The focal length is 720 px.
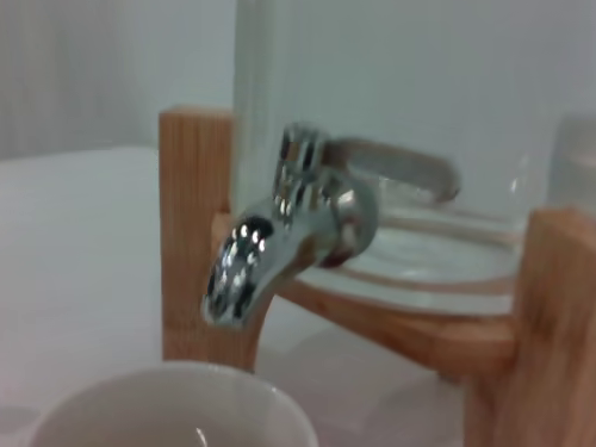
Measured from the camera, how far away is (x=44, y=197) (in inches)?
22.85

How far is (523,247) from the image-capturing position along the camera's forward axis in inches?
8.98

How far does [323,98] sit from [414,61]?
0.03 meters

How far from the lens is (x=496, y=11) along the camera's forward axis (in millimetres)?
204

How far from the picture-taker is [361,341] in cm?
42.9

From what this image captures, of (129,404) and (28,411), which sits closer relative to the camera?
(129,404)

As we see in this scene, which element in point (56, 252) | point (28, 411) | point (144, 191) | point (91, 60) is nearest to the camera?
point (28, 411)

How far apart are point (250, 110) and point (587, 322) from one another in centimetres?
12.4

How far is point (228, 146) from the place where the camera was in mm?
283

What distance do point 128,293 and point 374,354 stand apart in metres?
0.16

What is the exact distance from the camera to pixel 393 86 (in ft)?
0.70

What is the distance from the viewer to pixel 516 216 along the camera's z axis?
22.9 cm

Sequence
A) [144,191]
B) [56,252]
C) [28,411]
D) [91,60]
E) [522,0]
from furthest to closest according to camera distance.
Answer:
1. [91,60]
2. [144,191]
3. [56,252]
4. [28,411]
5. [522,0]

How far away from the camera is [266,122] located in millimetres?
239

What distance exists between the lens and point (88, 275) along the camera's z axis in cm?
47.0

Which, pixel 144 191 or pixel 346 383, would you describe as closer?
pixel 346 383

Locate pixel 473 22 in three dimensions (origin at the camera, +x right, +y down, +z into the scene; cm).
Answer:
(5.0, -5.7, 20.5)

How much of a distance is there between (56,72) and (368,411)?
1.894ft

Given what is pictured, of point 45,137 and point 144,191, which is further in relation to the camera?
point 45,137

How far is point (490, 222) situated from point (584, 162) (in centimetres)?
3.3

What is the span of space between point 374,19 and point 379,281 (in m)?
0.09

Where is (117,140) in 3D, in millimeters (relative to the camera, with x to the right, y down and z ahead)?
(-186, -86, 735)

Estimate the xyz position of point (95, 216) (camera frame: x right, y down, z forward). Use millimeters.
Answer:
(-157, -6, 558)
